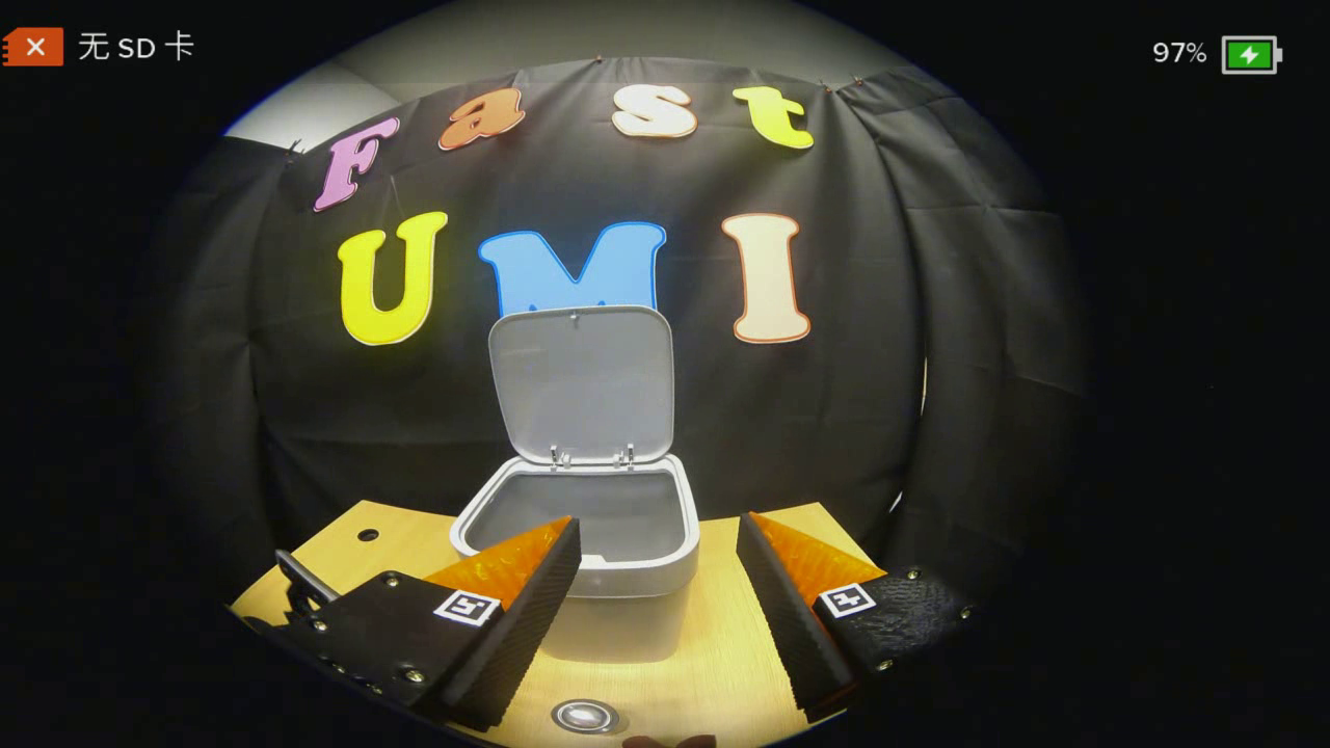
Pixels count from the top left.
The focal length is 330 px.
**I'm curious how wide the lid is.
(A) 19.1 centimeters
(B) 2.1 centimeters
(C) 4.4 centimeters
(D) 9.2 centimeters**
A

**Say the depth of the lid.
(A) 6.9 centimeters
(B) 3.2 centimeters
(C) 33.2 centimeters
(D) 15.1 centimeters**
C

